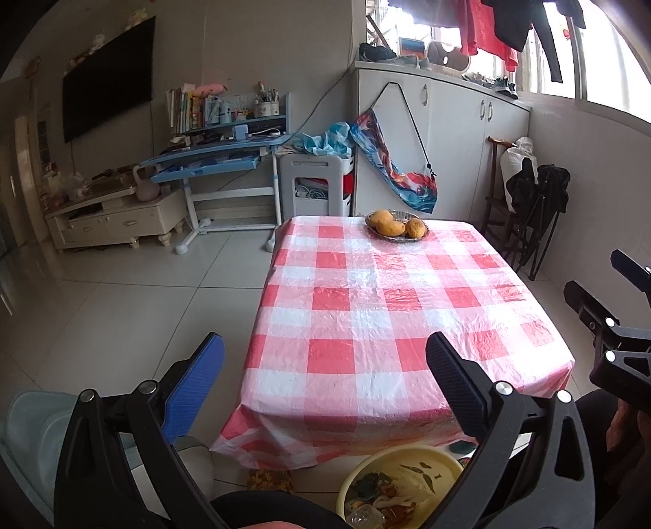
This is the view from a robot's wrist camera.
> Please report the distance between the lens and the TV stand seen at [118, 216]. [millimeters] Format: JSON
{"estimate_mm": 1237}
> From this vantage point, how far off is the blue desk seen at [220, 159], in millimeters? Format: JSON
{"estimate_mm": 1036}
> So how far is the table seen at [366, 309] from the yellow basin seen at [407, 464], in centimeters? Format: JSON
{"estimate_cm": 35.4}
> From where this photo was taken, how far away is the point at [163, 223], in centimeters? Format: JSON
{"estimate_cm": 130.3}
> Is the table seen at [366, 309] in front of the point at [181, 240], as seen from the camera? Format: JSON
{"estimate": true}
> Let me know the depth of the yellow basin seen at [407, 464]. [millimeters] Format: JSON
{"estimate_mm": 366}
